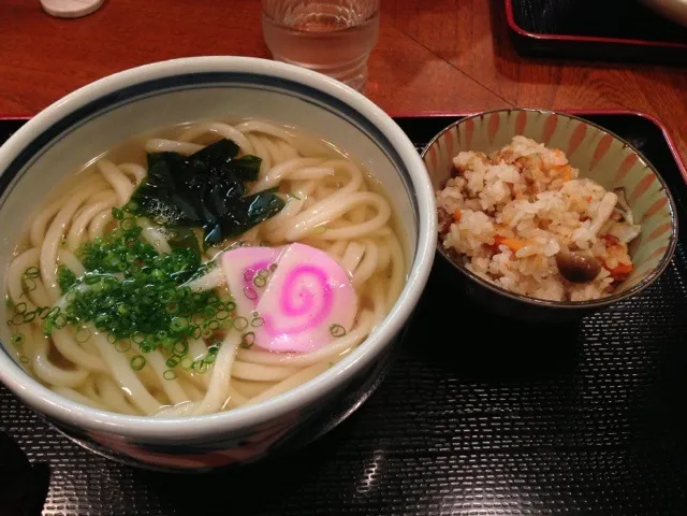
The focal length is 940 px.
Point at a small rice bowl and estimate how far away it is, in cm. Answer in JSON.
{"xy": [535, 224], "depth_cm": 43.8}
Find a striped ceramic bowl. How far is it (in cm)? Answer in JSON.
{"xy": [592, 165], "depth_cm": 47.0}
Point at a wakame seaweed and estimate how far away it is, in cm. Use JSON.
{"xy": [204, 191], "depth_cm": 42.0}
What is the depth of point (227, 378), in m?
0.368
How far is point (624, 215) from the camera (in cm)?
44.7
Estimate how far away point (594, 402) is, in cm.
40.6
